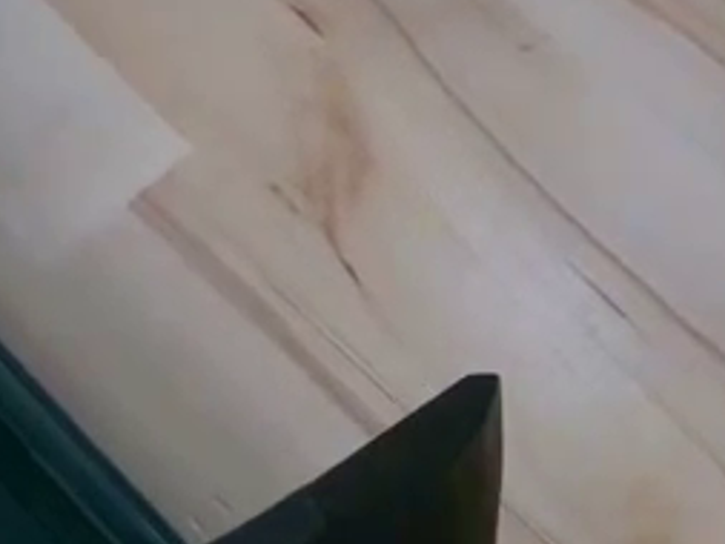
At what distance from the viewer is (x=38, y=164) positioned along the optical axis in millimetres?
255

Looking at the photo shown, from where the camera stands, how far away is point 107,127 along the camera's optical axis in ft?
0.84

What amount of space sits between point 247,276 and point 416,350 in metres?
0.04

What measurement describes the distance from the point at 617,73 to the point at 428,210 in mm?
63

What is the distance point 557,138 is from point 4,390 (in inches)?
5.38

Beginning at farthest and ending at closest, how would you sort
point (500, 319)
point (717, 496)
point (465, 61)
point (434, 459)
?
1. point (465, 61)
2. point (500, 319)
3. point (717, 496)
4. point (434, 459)

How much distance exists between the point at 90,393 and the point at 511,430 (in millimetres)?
96

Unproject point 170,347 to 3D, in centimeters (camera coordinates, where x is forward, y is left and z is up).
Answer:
(23.4, 4.2, -1.7)

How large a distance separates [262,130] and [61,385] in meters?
0.08

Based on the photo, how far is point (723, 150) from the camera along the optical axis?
0.23 m

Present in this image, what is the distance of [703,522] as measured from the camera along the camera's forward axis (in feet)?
0.66

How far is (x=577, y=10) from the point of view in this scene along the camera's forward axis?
0.25 m

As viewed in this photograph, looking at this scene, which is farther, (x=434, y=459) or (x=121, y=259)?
(x=121, y=259)

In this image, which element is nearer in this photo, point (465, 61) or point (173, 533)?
point (173, 533)

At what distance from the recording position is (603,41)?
245mm

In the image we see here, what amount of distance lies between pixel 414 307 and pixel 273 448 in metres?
0.04

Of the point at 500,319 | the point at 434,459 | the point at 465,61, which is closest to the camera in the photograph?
the point at 434,459

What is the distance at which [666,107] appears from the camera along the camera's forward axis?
23.6 centimetres

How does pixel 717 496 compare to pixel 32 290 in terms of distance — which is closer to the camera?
pixel 717 496

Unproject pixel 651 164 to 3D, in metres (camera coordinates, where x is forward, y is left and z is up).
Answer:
(0.232, -0.074, 0.028)

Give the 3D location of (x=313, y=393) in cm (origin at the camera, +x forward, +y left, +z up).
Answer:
(22.5, 1.0, -2.8)

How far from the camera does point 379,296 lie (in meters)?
0.23

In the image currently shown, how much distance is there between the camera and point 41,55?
0.871 ft
